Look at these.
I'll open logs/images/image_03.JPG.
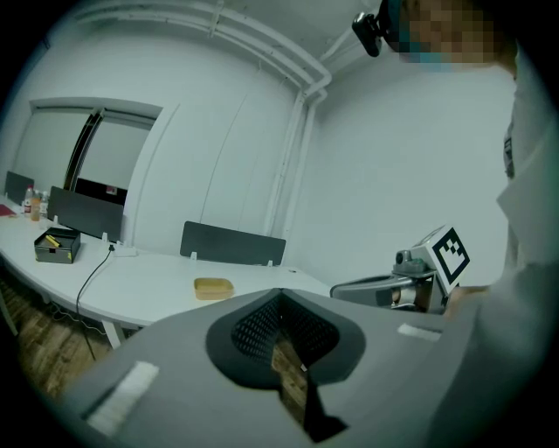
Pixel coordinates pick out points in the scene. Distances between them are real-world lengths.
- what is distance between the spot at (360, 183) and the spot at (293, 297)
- 110.9 cm
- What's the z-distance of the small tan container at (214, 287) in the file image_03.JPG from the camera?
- 55.3 cm
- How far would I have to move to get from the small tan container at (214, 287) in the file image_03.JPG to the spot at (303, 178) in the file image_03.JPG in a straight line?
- 120.4 cm
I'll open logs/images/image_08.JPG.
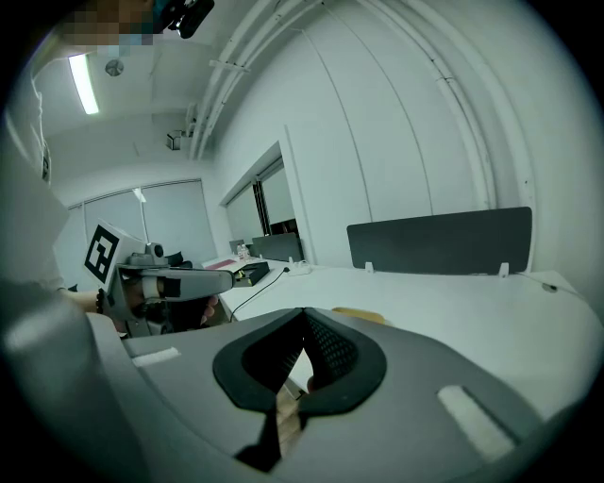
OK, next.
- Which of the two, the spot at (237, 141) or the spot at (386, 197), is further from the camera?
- the spot at (237, 141)
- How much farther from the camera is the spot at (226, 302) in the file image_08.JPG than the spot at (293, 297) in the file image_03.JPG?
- 60.1 cm
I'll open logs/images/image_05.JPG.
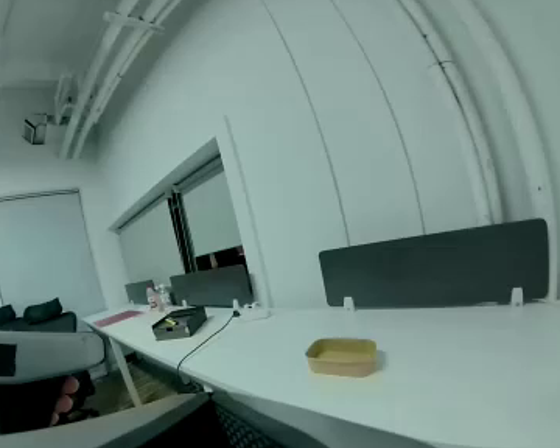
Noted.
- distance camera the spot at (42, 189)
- 188.7 cm
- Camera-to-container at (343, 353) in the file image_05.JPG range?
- 59.1 cm
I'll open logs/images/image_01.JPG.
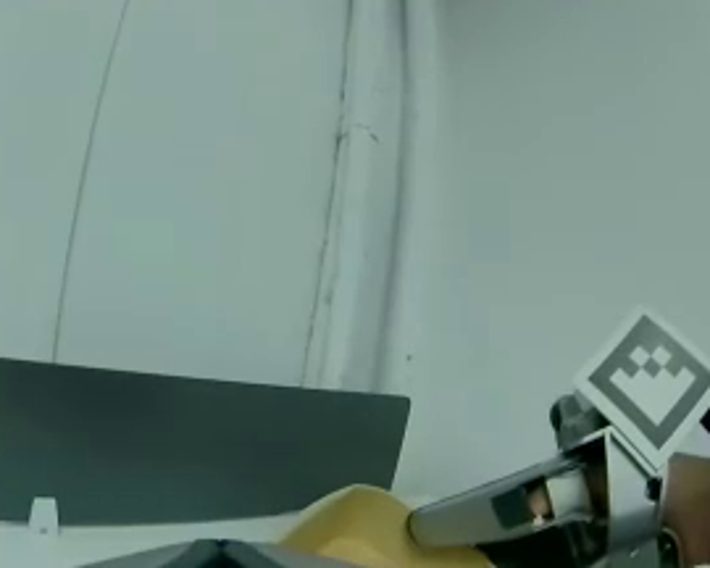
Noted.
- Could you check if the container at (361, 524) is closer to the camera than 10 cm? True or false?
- false
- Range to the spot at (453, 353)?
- 102.6 cm
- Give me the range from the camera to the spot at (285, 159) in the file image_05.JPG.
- 118.0 cm
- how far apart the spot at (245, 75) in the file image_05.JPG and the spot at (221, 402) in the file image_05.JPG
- 150.3 cm
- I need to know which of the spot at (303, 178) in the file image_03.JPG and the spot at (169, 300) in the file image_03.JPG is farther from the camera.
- the spot at (303, 178) in the file image_03.JPG
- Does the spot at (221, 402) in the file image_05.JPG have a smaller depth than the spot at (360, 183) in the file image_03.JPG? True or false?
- true
